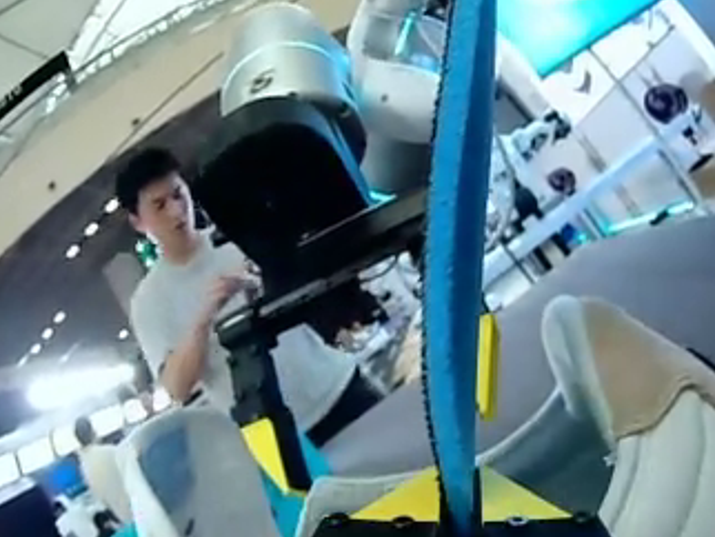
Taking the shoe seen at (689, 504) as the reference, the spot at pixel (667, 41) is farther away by 2.4 m.
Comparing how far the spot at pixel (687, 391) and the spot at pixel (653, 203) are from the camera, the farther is the spot at pixel (653, 203).
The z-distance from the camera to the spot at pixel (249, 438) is 0.2 m.
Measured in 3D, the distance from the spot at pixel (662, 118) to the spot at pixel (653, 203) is 1.4 m.
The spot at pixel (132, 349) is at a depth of 6.8 m.
